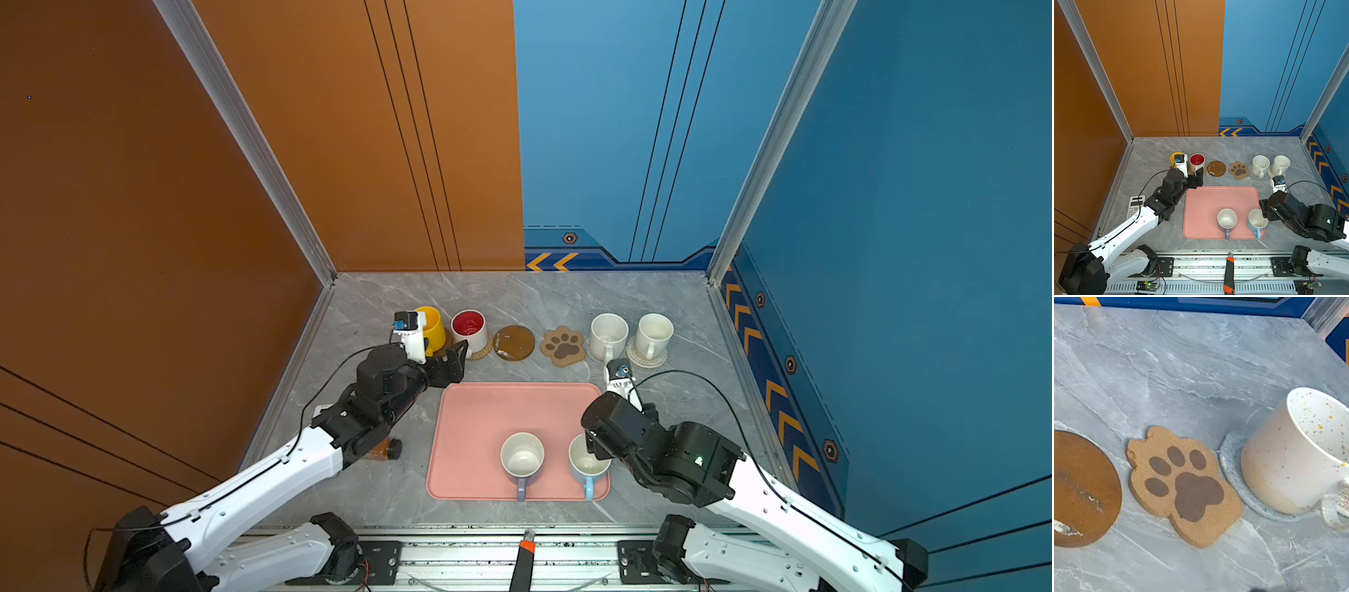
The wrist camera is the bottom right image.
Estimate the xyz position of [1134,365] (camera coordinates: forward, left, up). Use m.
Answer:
(0.536, 0.084, 0.094)

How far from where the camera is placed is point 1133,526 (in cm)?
39.6

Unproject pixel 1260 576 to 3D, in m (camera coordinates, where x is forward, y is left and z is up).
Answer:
(0.444, -0.046, -0.111)

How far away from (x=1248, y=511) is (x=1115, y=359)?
8.80 inches

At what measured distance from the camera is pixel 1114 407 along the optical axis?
1.553 feet

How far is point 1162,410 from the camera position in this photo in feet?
1.68

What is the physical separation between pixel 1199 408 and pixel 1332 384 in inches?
10.97

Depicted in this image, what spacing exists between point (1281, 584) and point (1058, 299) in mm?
428

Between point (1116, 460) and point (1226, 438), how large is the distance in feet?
0.49

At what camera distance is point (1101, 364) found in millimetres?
507

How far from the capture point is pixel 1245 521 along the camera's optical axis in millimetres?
474

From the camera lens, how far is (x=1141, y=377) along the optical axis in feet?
1.74

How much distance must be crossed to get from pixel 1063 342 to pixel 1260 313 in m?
0.45

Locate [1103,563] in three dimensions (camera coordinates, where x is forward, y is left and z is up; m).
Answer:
(0.360, 0.082, -0.095)

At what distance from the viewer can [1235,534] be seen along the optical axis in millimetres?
457

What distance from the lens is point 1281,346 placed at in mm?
747

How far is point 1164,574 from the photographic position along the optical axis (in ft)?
1.27
